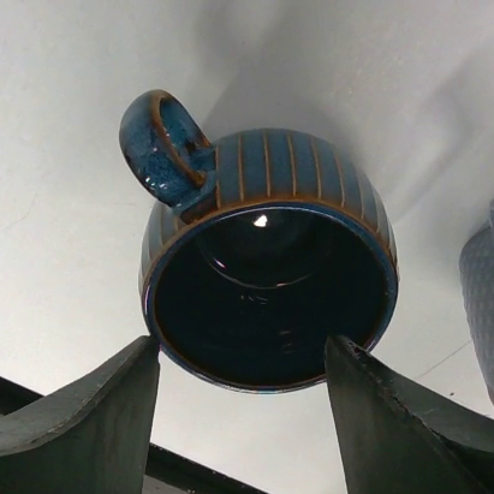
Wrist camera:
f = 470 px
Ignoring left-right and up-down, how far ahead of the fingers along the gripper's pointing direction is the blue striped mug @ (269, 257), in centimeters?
About 5.1 centimeters.
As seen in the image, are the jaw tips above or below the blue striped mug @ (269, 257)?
Below.
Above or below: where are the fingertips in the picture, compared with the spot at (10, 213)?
Below.
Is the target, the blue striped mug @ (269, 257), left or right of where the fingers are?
Right.
